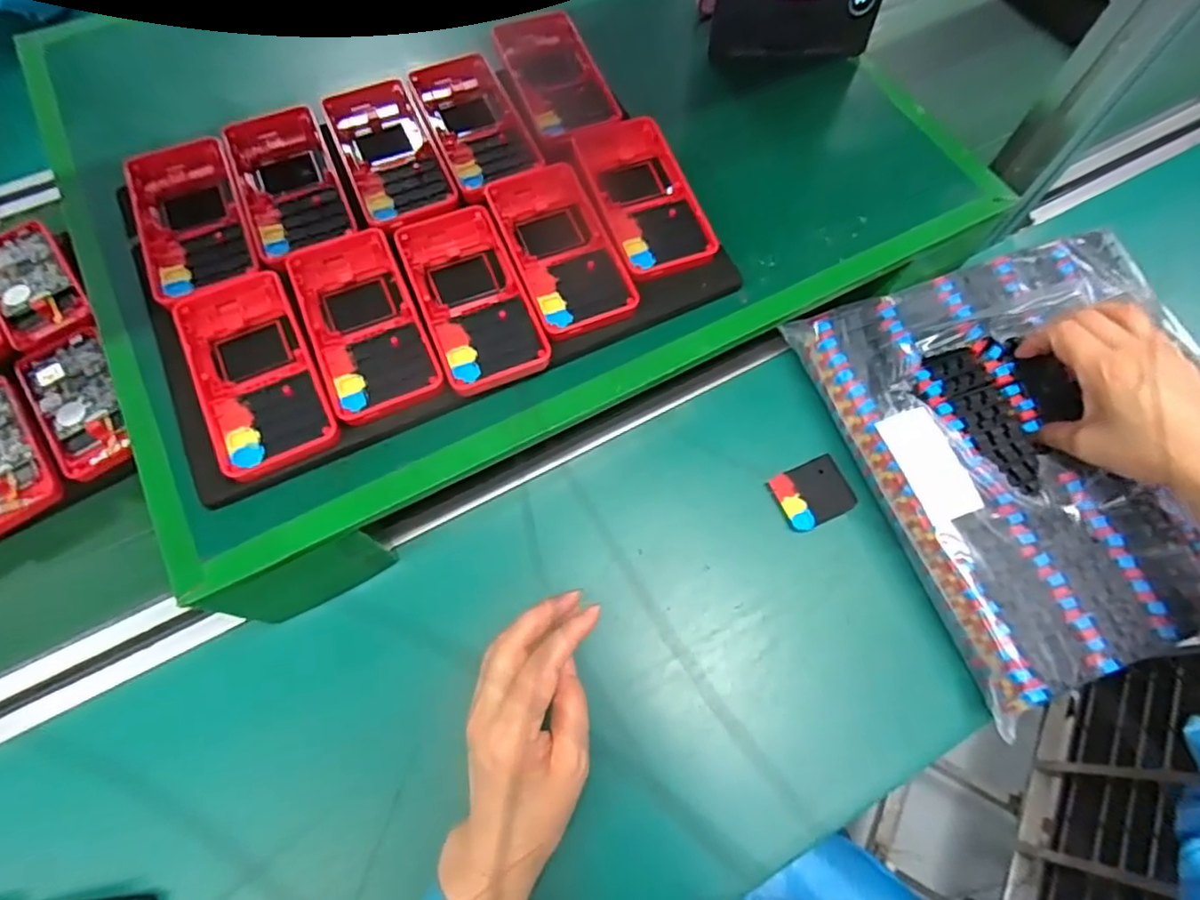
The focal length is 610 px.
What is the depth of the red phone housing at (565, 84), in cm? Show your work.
Edge pixels: (524, 18), (582, 129)
Physical size ≈ 9.4 cm
Size in the image = sqrt((582 - 524)^2 + (129 - 18)^2) = 125 px
Depth = focal length * physical size / size in the image = 610 * 9.4 / 125 = 45.9 cm
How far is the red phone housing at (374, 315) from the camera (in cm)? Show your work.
Edge pixels: (333, 239), (396, 411)
Physical size ≈ 11.0 cm
Size in the image = sqrt((396 - 333)^2 + (411 - 239)^2) = 183 px
Depth = focal length * physical size / size in the image = 610 * 11.0 / 183 = 36.7 cm
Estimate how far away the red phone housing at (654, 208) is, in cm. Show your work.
Edge pixels: (604, 125), (680, 271)
Physical size ≈ 11.0 cm
Size in the image = sqrt((680 - 604)^2 + (271 - 125)^2) = 165 px
Depth = focal length * physical size / size in the image = 610 * 11.0 / 165 = 40.7 cm
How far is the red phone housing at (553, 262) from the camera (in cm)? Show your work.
Edge pixels: (526, 171), (599, 327)
Physical size ≈ 11.0 cm
Size in the image = sqrt((599 - 526)^2 + (327 - 171)^2) = 172 px
Depth = focal length * physical size / size in the image = 610 * 11.0 / 172 = 39.0 cm
